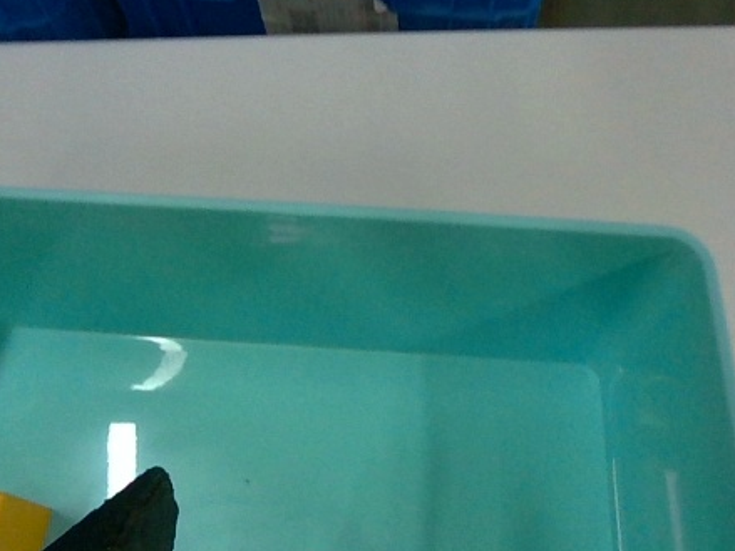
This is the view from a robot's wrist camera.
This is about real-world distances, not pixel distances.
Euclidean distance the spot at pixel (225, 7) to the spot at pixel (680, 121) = 0.346 metres
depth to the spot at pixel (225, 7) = 0.515 metres
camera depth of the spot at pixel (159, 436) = 0.273 metres
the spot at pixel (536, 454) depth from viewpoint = 0.261 metres
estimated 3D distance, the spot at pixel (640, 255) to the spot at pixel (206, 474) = 0.181 metres
